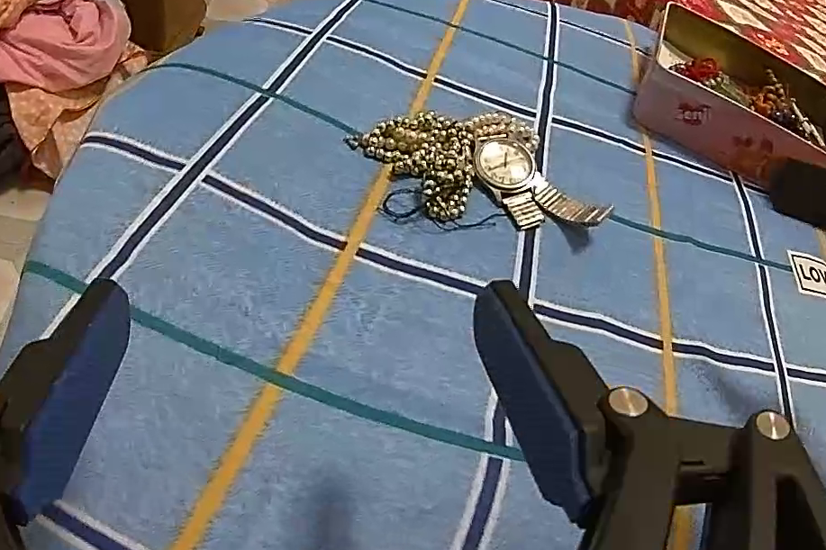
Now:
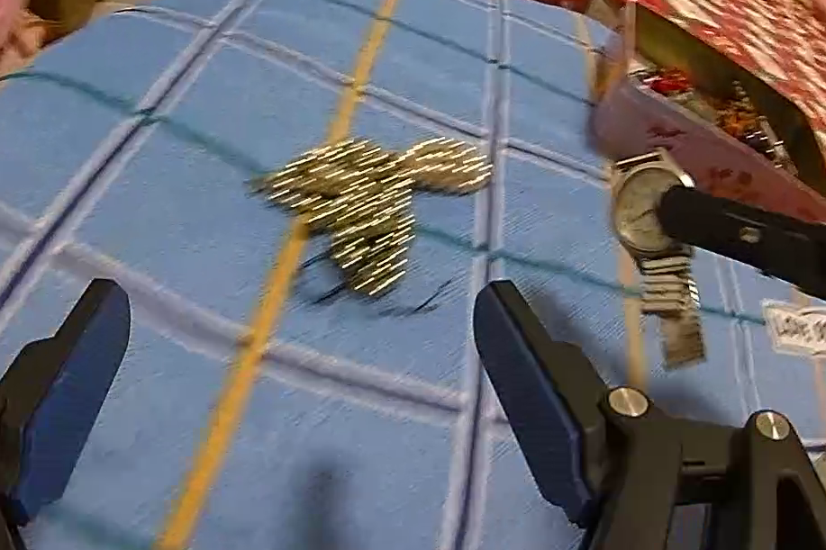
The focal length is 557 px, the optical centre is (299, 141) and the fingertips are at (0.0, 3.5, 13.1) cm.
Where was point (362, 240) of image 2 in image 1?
[432, 182]
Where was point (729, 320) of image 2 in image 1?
[754, 263]
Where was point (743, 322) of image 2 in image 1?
[769, 266]
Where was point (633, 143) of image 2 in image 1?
[665, 119]
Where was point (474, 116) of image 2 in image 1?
[526, 99]
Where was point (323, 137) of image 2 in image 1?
[404, 112]
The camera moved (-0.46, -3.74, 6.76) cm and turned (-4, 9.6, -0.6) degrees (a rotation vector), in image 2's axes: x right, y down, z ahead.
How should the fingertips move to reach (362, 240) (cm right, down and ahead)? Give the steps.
Match in image 1: (432, 182)
Lens distortion: small
Corrected for the turn = (432, 182) rotated by (4, -9.6, 0.6) degrees = (336, 143)
Disparity in y = 143 - 240 = -97 px
Pixels from centre = 143 - 141 = 2 px
Depth = (focal length * move down - pixels from centre * move ahead) / disparity = (557 * (-3.74) - 2 * 6.76) / (-97) = (-2083.18 - 13.52) / (-97) = -2096.7 / (-97) = 21.6 cm
Right of the camera = (x - centre x) * depth / focal length = (362 - 299) * 21.6 / 557 = 2.4 cm
Down from the camera = (y - centre y) * depth / focal length = (240 - 141) * 21.6 / 557 = 3.8 cm
From the fingertips = (right, down, depth) - fingertips = (2.4, 3.8, 21.6) - (0.0, 3.5, 13.1) = (2.4, 0.3, 8.5) cm
Is that point where the fingertips would close? no
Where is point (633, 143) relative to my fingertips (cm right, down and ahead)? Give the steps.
Match in image 1: (665, 119)
Lens distortion: too large to triangulate
Estimated depth ~ 29.3 cm
Right of the camera ~ 20.2 cm
Down from the camera ~ 0.1 cm
From the fingertips = (right, down, depth) - fingertips = (20.2, 0.1, 29.3) - (0.0, 3.5, 13.1) = (20.2, -3.4, 16.2) cm
Is that point where the fingertips would close? no
